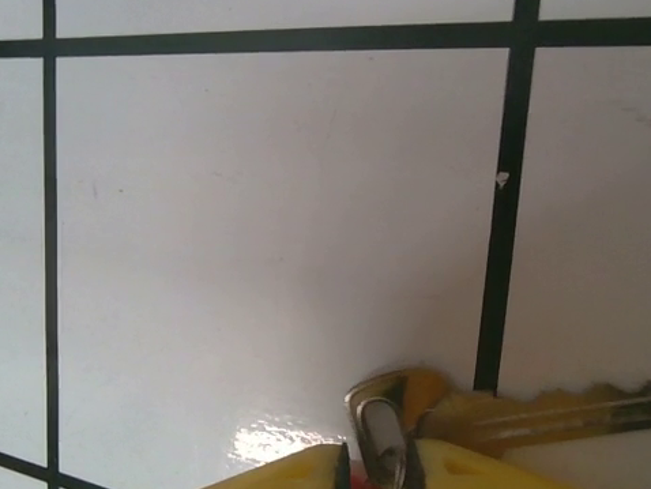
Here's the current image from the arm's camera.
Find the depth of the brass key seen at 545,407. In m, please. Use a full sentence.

In camera coordinates, the brass key seen at 545,407 has a depth of 0.084 m.

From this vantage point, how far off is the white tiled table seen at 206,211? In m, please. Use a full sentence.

The estimated depth of the white tiled table seen at 206,211 from the camera is 0.109 m.

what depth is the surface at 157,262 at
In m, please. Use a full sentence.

The distance between the camera and the surface at 157,262 comes out to 0.115 m.

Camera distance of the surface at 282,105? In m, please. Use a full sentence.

From the lens, the surface at 282,105 is about 0.100 m away.

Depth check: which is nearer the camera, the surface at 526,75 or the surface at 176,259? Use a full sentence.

In the comparison between the surface at 526,75 and the surface at 176,259, the closer to the camera is the surface at 526,75.

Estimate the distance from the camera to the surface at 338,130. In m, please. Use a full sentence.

Seen from the camera, the surface at 338,130 lies at a depth of 0.096 m.

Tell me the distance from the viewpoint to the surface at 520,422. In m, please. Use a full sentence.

The camera is separated from the surface at 520,422 by 0.085 m.

